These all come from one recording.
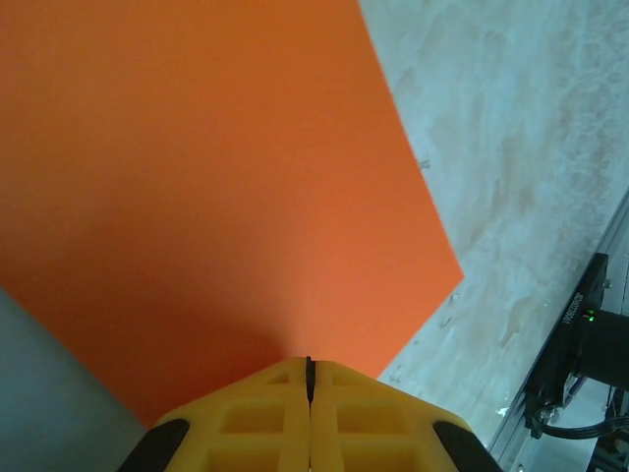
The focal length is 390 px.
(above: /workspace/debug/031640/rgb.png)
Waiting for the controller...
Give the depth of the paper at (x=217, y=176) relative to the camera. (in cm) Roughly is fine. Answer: 8
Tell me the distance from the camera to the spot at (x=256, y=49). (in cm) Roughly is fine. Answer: 8
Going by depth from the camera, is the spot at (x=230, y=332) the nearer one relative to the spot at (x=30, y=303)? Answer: No
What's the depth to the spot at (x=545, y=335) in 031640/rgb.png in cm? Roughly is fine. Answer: 31
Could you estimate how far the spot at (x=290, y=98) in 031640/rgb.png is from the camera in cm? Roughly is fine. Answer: 9
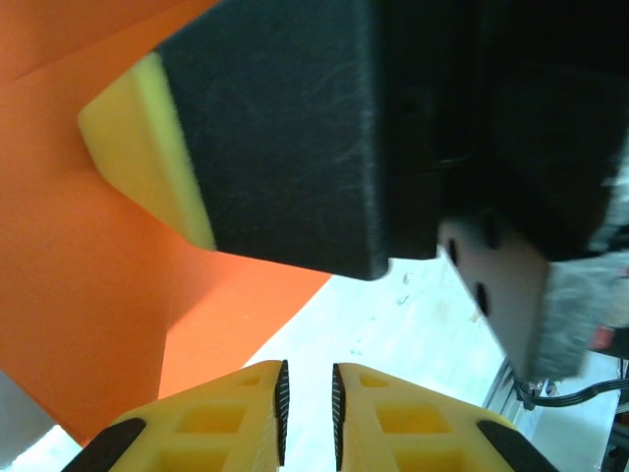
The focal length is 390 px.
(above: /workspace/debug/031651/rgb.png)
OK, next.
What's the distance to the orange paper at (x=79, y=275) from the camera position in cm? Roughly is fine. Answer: 9
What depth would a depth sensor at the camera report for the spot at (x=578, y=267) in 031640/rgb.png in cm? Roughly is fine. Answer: 35
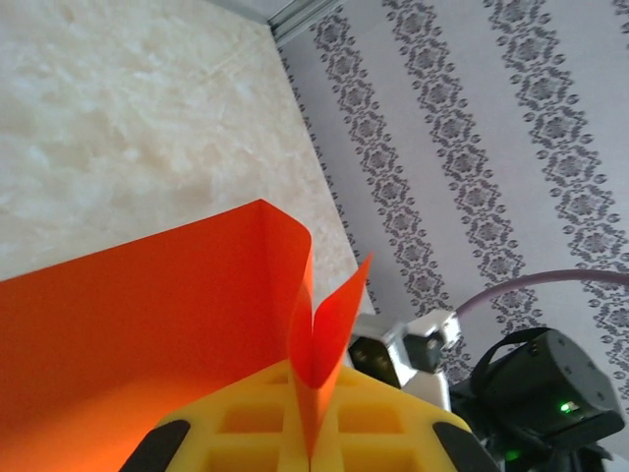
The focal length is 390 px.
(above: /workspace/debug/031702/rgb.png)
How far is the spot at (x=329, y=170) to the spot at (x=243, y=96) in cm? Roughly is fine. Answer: 26
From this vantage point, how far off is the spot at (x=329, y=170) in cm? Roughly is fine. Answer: 74
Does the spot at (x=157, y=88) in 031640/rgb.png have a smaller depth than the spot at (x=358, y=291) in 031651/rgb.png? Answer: Yes
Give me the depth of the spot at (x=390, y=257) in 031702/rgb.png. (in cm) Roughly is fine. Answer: 72
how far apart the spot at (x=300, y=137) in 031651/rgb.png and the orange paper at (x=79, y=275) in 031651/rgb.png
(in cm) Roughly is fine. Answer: 7
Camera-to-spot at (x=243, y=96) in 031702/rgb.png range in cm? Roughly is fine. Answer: 53
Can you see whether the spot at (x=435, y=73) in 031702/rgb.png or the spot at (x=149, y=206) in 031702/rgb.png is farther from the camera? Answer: spot at (x=435, y=73) in 031702/rgb.png
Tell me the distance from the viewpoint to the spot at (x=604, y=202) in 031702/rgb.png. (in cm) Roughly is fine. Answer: 55
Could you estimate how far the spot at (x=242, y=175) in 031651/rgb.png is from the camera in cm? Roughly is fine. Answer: 7
